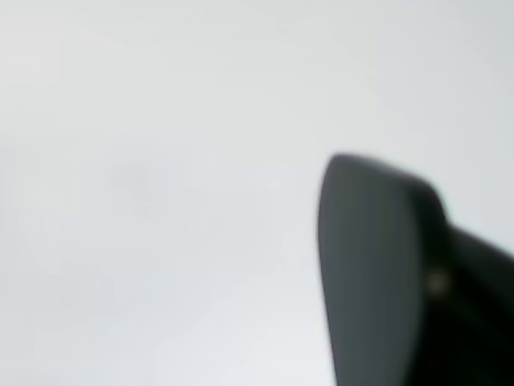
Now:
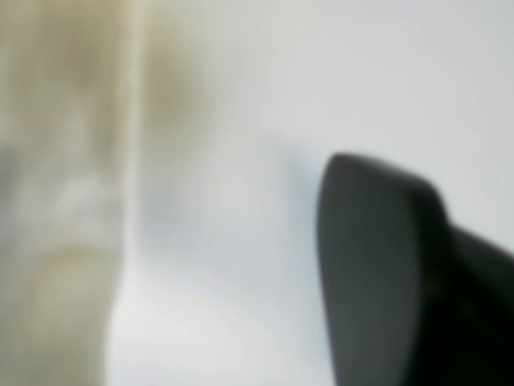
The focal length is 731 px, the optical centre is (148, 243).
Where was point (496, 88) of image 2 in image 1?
out of view
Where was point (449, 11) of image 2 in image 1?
out of view
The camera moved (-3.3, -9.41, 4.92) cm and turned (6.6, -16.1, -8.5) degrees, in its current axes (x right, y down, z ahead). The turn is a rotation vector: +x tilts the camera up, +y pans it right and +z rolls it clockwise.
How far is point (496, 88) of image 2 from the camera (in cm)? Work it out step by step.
Same point in image 1: out of view, so can't triangulate
Depth ≈ 14.3 cm
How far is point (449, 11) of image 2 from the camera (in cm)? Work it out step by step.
Same point in image 1: out of view, so can't triangulate
Depth ≈ 14.2 cm
